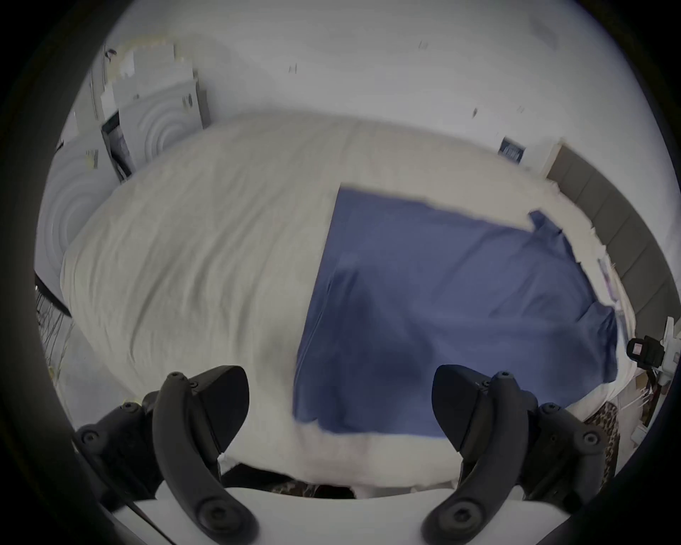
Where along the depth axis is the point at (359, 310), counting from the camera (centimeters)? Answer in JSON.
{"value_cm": 19.7}
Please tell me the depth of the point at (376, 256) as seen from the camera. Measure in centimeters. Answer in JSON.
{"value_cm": 23.8}
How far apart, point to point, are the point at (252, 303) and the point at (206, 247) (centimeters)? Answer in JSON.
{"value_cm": 11.8}
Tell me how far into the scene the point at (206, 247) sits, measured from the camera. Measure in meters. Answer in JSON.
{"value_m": 0.231}
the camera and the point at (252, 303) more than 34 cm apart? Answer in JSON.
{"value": false}
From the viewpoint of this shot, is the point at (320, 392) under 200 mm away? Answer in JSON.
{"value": true}
